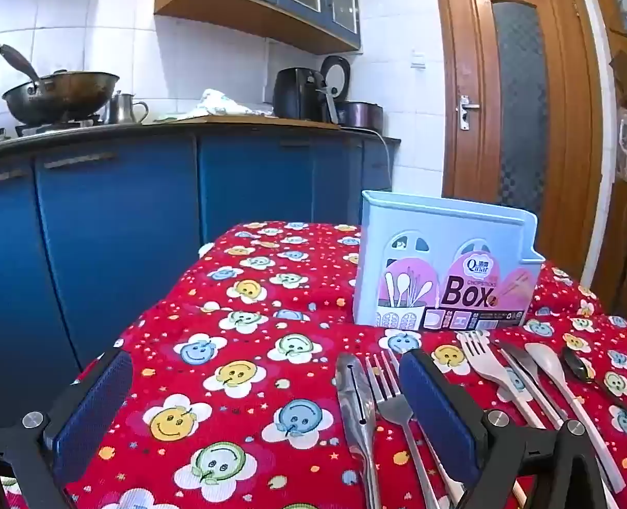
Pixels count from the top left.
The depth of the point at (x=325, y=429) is 16 cm.
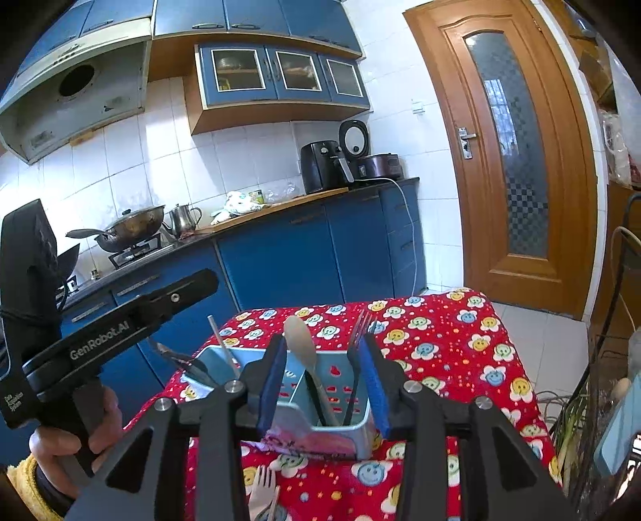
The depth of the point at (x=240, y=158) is 120 cm.
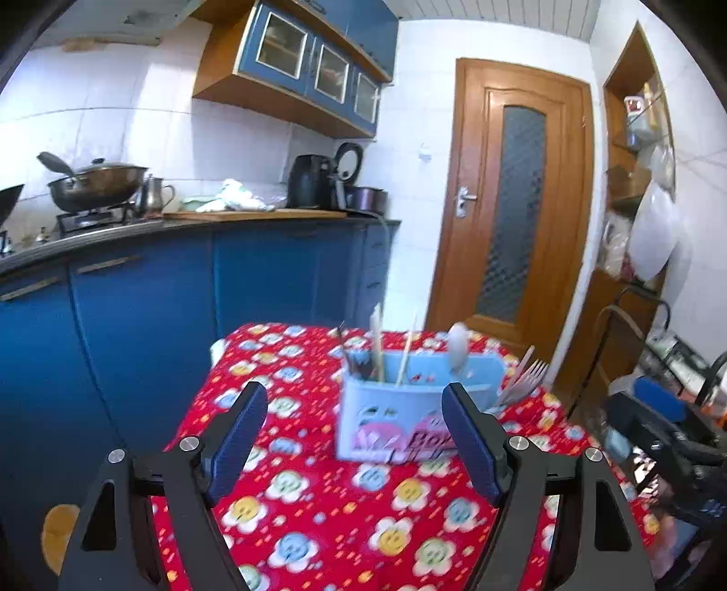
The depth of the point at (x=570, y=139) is 100 cm.
